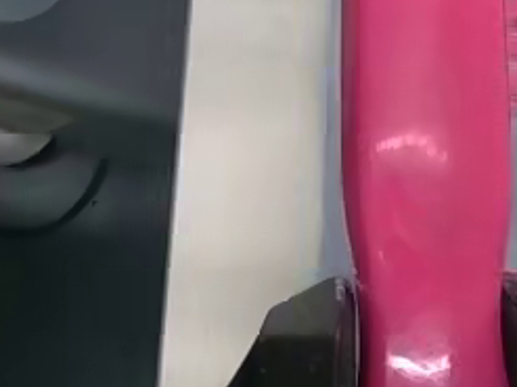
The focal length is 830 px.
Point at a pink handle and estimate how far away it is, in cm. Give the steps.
Pixel: (423, 13)
Endpoints: (341, 116), (507, 111)
Span in pixels = sqrt((507 - 341)**2 + (116 - 111)**2) = 166 px
Actual span ~ 2.0 cm
Depth = focal length * actual span / span in pixels = 830 * 2.0 / 166 = 10.0 cm
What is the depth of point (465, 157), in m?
0.09
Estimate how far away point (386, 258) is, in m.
0.09
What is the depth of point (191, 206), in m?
0.19
